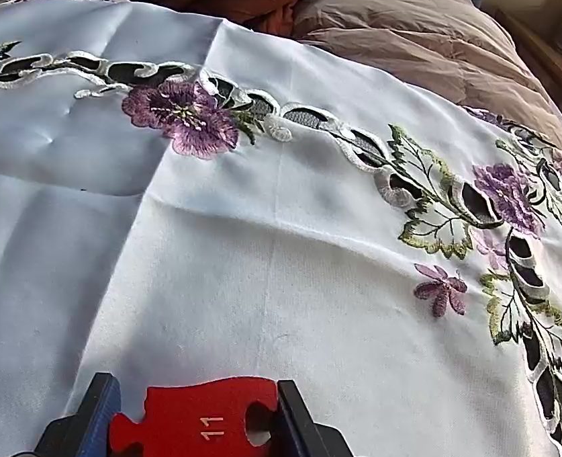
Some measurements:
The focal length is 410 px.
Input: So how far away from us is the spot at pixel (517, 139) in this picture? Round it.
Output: ~32cm
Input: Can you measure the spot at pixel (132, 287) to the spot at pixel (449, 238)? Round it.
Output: ~15cm
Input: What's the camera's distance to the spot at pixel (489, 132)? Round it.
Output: ~30cm
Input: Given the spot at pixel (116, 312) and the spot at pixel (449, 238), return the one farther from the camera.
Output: The spot at pixel (449, 238)
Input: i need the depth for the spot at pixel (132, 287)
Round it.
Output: ~13cm
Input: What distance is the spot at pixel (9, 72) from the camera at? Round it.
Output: ~18cm
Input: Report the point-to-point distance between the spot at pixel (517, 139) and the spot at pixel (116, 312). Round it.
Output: ~35cm
